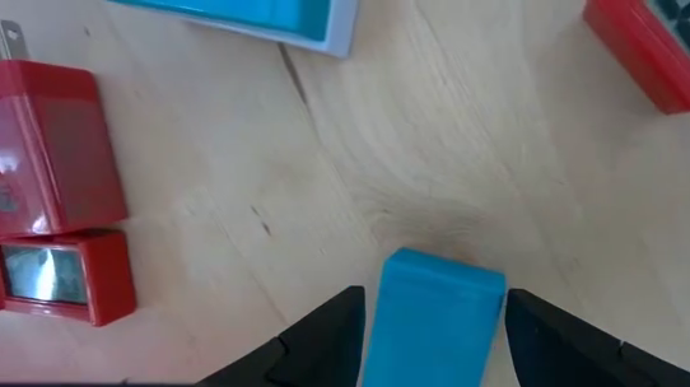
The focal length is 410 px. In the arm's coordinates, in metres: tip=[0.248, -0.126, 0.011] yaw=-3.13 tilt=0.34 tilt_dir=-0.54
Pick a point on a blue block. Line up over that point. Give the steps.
Blue block: at (427, 350)
Where the gripper would land: (434, 304)
Offset right in the image ≈ -0.002 m
Offset up in the image ≈ -0.013 m
Image right, in the arm's axes = (cos(yaw), sin(yaw)) = (cos(-3.13), sin(-3.13)) = (-1.000, -0.012)
Image up, in the arm's axes = (-sin(yaw), cos(yaw)) = (0.012, -1.000)
Move = offset right × image right + offset up × image up = -0.002 × (-1.000, -0.012) + (-0.013) × (0.012, -1.000) = (0.002, 0.013) m
Target = tip + move = (0.248, -0.126) + (0.002, 0.013) = (0.250, -0.113) m
Length of the move = √(0.002² + 0.013²) = 0.013 m
Lined up before moving (within 0.02 m)? 0.013 < 0.02, so yes
